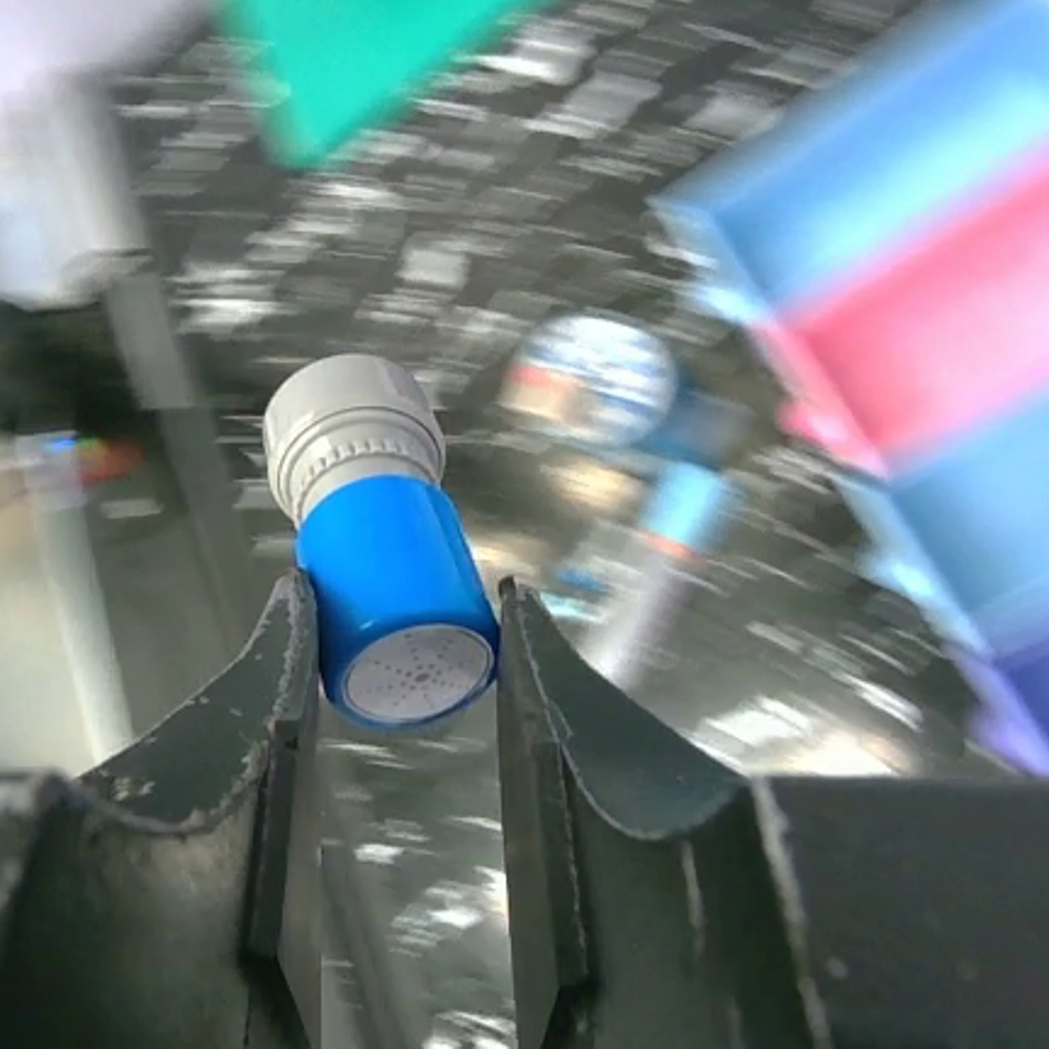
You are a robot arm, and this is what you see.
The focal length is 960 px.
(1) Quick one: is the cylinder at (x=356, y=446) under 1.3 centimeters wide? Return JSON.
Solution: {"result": false}
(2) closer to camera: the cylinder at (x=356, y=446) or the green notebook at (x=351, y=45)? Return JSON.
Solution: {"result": "cylinder"}
